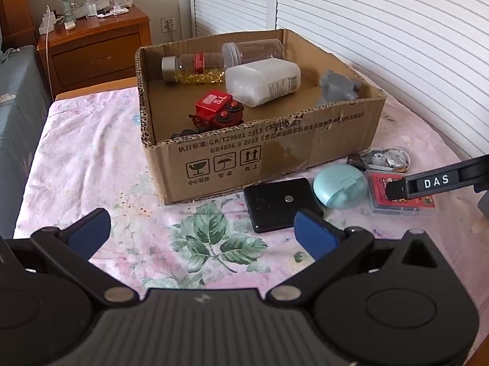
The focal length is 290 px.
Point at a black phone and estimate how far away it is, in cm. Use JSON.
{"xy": [274, 203], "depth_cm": 25.0}
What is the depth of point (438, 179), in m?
0.157
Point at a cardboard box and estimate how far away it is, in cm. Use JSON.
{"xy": [282, 136], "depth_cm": 24.4}
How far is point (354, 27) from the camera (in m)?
0.551
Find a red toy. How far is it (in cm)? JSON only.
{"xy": [217, 111], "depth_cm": 30.2}
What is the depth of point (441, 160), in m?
0.273
